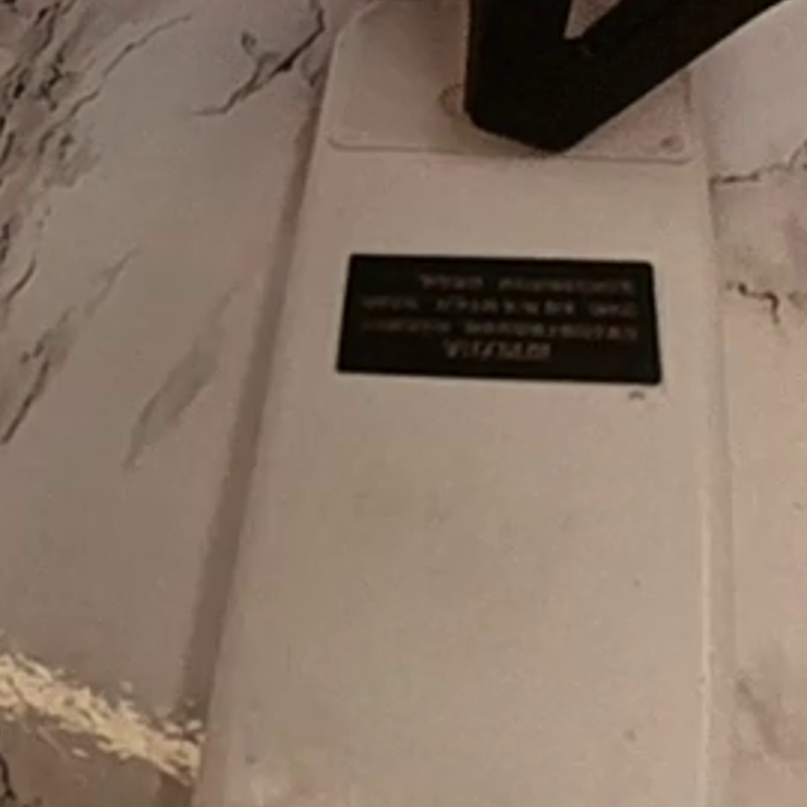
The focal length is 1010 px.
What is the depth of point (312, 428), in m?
0.11
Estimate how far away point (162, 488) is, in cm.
13.1
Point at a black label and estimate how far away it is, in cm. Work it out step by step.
Pixel: (497, 315)
Opposite edges: (343, 313), (657, 324)
Apparent size = sqrt((657 - 343)^2 + (324 - 313)^2) = 314 px
True size ≈ 3.7 cm
Depth = focal length * true size / apparent size = 1010 * 3.7 / 314 = 11.9 cm
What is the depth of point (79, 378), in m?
0.14
